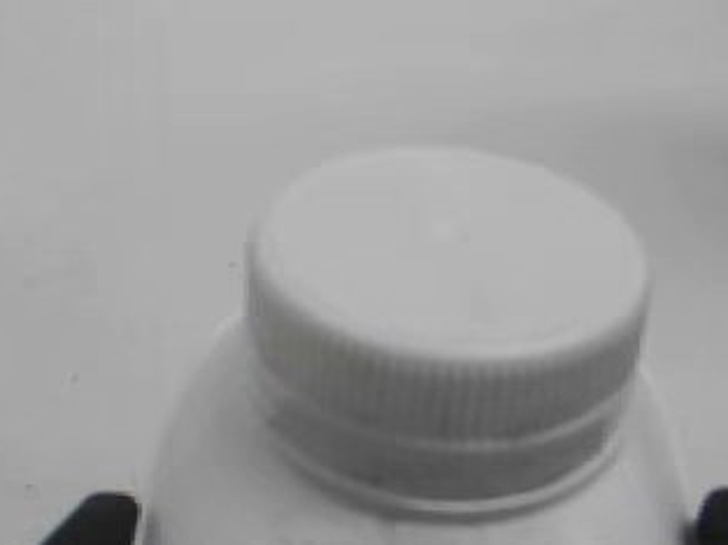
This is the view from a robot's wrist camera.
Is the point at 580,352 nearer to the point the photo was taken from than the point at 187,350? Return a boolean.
true
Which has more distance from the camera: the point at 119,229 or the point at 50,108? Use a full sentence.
Between the point at 50,108 and the point at 119,229, the one lying at greater depth is the point at 50,108.
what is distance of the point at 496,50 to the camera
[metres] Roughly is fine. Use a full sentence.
Measured from the camera, the point at 496,50 is 0.45 meters away.
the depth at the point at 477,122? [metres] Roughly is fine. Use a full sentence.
The photo places the point at 477,122 at a depth of 0.40 meters.
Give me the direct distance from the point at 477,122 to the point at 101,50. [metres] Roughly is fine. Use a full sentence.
Taking depth into account, the point at 477,122 and the point at 101,50 are 0.15 meters apart.
